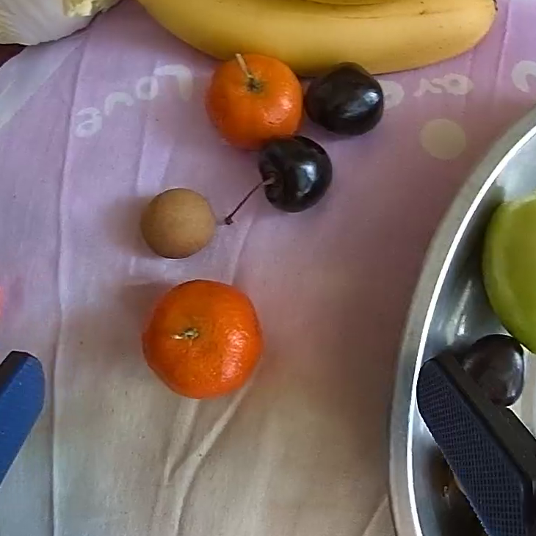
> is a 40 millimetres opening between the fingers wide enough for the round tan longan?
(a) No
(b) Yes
(b) Yes
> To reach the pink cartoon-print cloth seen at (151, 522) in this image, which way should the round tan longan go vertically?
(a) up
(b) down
(b) down
